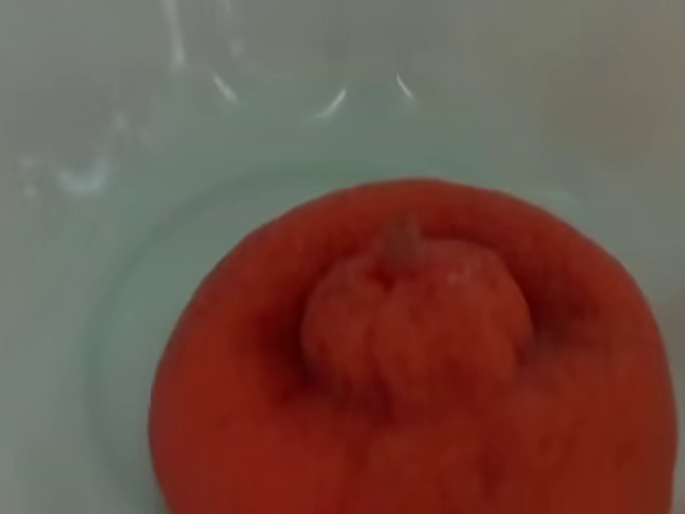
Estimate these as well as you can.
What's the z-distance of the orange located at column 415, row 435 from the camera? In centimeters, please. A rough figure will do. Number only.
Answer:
19
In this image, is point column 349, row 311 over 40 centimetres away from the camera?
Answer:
Nope.
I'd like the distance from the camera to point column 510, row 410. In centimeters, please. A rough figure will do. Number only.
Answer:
19
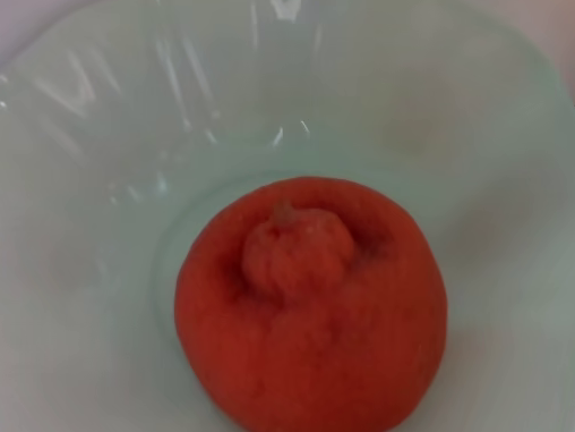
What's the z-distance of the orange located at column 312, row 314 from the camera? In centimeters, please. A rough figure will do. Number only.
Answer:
18
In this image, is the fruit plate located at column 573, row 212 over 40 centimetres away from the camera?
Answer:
Nope.
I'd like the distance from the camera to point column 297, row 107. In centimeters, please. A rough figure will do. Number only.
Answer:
29
